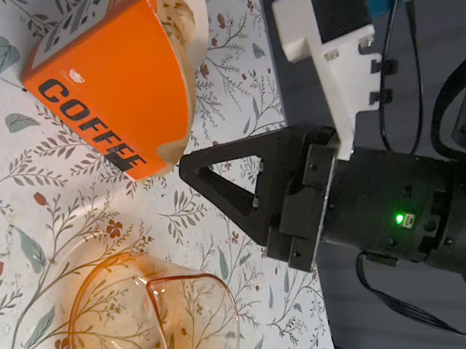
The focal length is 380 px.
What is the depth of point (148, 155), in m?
0.283
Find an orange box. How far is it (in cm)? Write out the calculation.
Pixel: (106, 73)
Opposite edges: (77, 132), (205, 4)
Span in the image = √((205 - 77)² + (132 - 4)²) = 181 px
Real span ≈ 11.6 cm
Distance from the camera = focal length · real span / span in the image = 380 · 11.6 / 181 = 24.4 cm
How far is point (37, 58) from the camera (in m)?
0.242
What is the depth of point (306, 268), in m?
0.207
